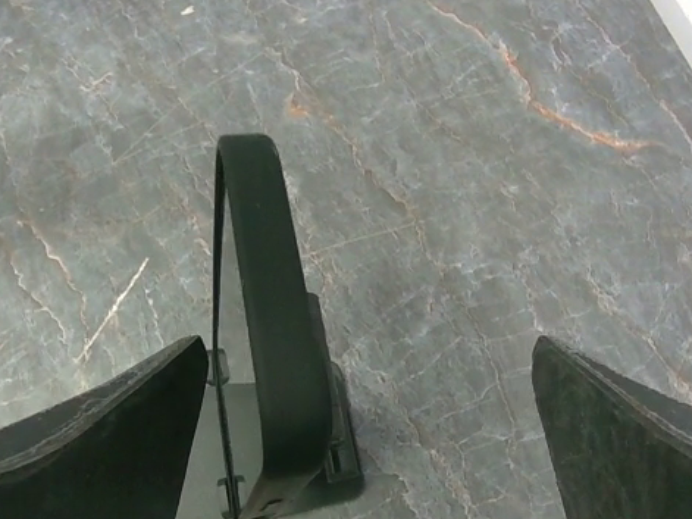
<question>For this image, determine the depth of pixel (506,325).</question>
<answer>0.308 metres</answer>
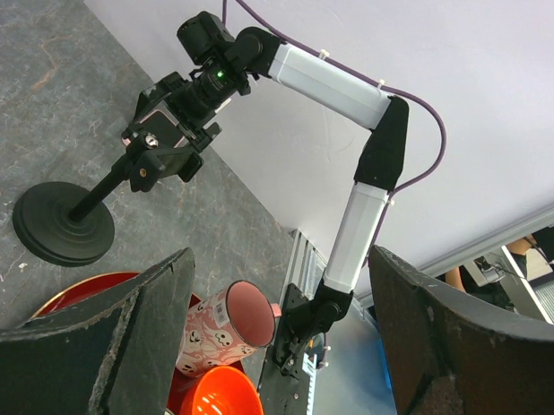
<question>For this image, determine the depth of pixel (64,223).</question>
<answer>0.413 metres</answer>
